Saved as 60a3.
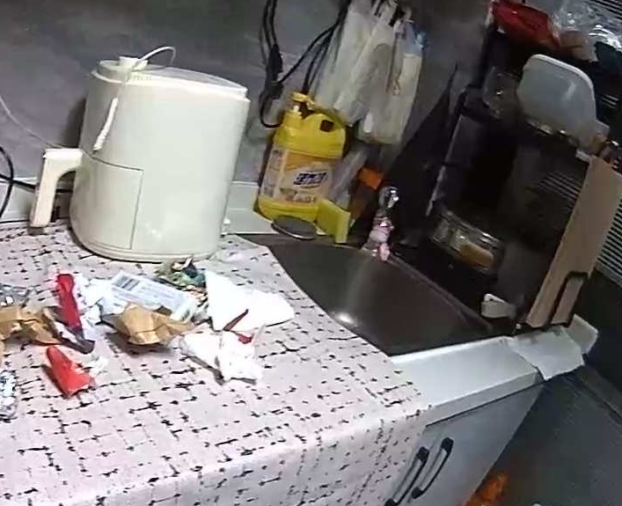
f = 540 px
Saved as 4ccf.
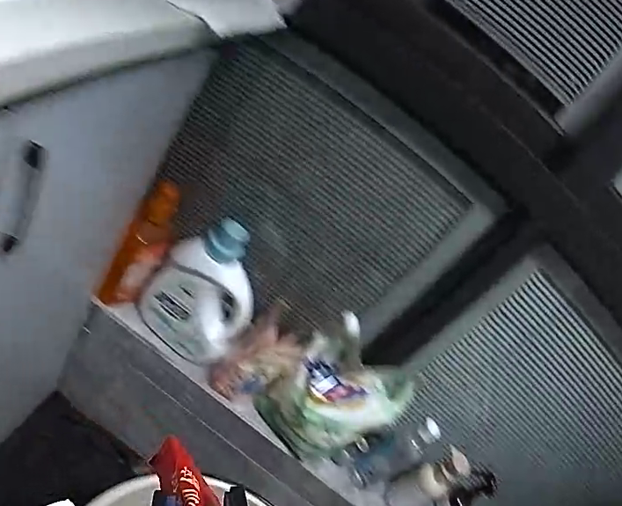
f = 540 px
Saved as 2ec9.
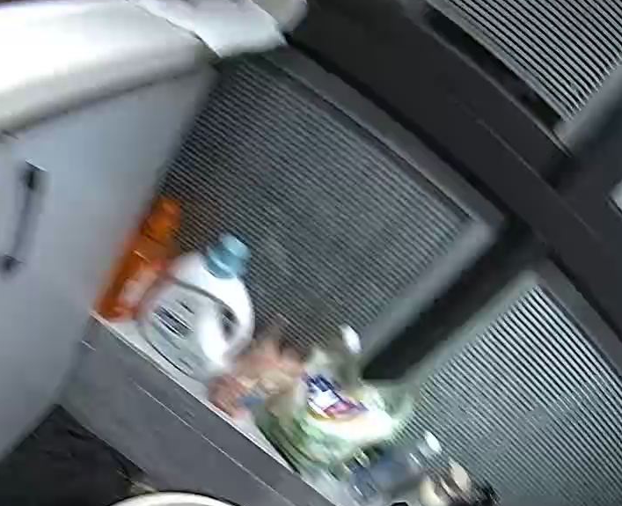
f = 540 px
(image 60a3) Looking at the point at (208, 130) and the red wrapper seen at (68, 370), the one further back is the point at (208, 130).
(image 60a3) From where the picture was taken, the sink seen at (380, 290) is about 103.9 centimeters away.
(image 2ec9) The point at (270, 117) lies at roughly 78.4 centimeters from the camera.
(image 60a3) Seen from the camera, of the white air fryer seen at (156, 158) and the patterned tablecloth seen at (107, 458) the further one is the white air fryer.
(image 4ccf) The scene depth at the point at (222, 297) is 84.6 centimeters.
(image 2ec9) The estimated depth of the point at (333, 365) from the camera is 83.4 centimeters.
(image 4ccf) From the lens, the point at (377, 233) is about 82.6 centimeters away.
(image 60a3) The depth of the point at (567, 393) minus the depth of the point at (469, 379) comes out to 31.3 centimeters.
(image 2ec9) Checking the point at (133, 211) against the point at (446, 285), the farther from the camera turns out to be the point at (446, 285).
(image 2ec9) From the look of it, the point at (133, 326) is 89.2 centimeters from the camera.
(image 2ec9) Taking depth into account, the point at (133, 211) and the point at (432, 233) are 42.4 centimeters apart.
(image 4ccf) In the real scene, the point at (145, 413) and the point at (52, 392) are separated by 22.9 centimeters, point to point.
